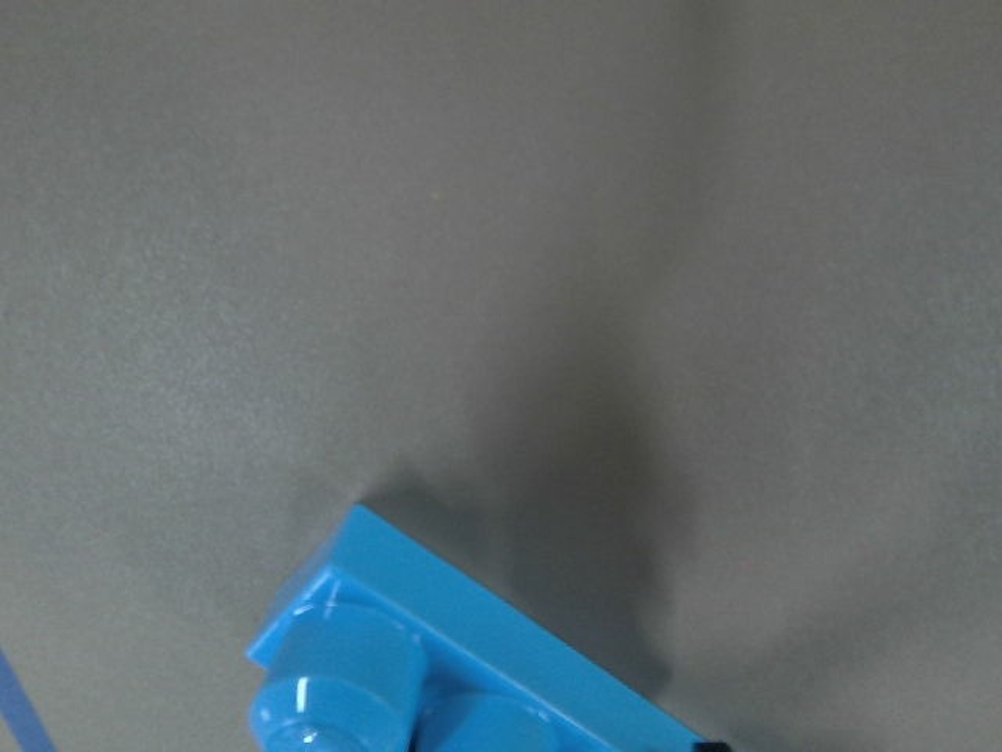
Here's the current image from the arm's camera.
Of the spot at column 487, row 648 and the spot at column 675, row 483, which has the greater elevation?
the spot at column 487, row 648

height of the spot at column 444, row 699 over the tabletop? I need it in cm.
2.5 cm

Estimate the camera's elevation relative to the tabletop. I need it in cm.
11.7 cm

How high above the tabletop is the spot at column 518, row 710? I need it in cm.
2.6 cm

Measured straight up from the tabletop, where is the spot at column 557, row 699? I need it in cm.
2.3 cm

